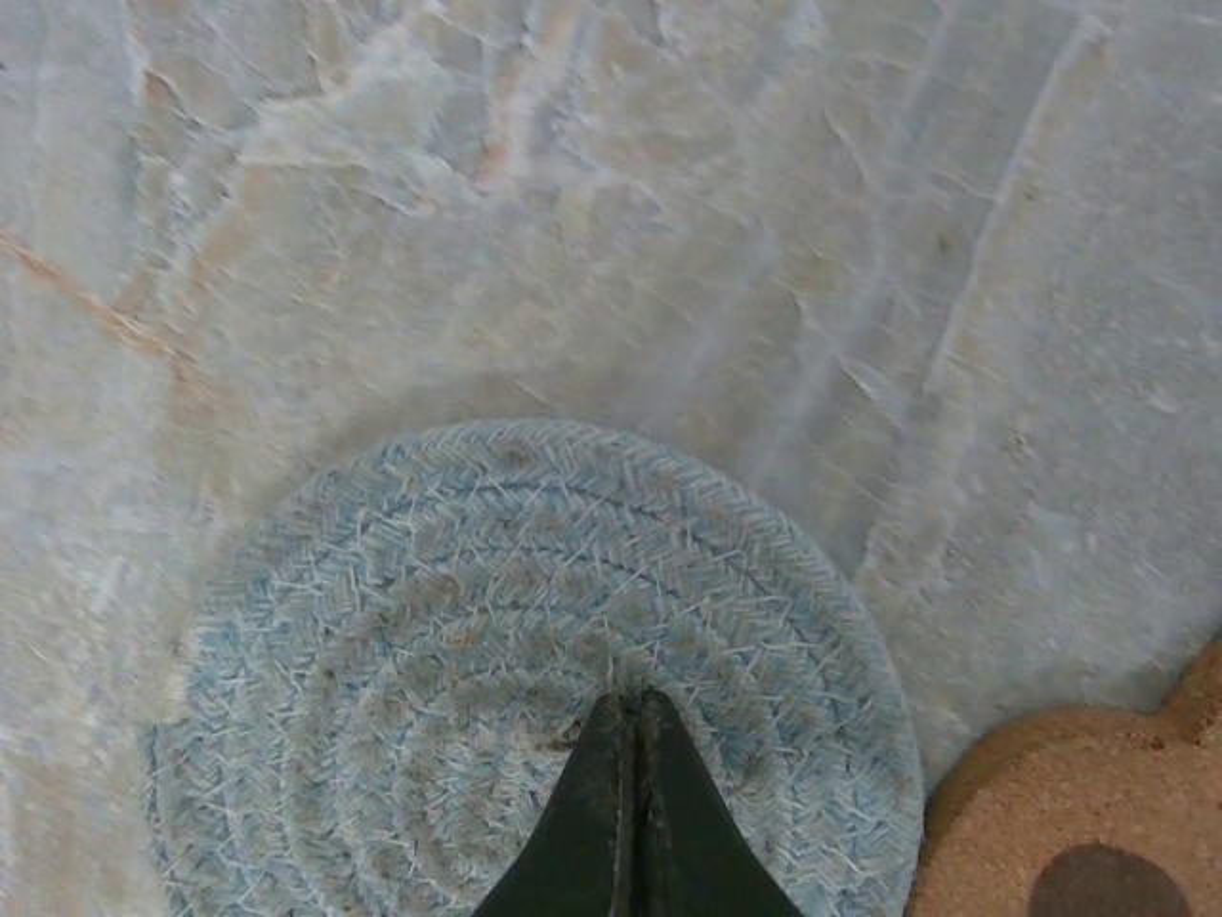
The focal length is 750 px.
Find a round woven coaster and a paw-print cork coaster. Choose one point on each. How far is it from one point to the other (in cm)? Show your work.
Round woven coaster: pixel (413, 635), depth ≈ 9.9 cm
Paw-print cork coaster: pixel (1083, 812), depth ≈ 9.4 cm
Difference across the image ≈ 8.9 cm
Depth difference = 9.9 − 9.4 = 0.5 cm
Total distance = √(difference across the image² + depth difference²) = √(8.9² + 0.5²) = 8.9 cm
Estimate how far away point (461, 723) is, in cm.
10.1
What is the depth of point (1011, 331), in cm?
9.2
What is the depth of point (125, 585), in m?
0.106
